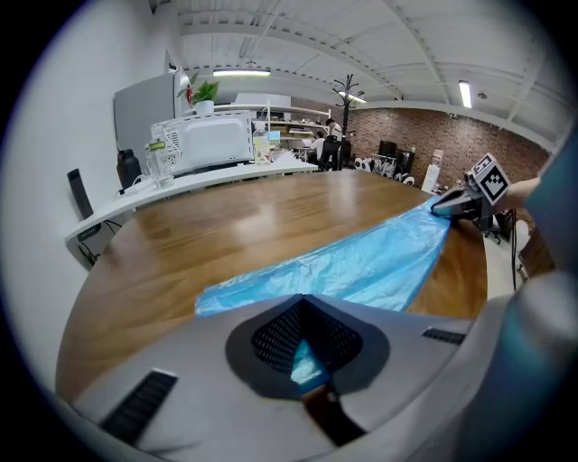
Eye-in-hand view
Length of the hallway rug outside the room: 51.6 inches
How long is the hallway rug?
51.6 inches

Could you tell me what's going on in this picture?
Two grippers are at a wooden table with a thin blue plastic sheet or bag stretched between them, in a workshop-like room.

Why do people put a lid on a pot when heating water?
A lid traps heat and steam, so the water boils sooner.

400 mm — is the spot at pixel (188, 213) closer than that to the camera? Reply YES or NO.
YES

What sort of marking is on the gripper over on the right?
It has a black and white square marker with a blocky pattern.

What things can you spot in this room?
There is a wooden table with a blue plastic sheet or bag, two grippers, a white microwave, a potted plant, a coat rack and some shelves.

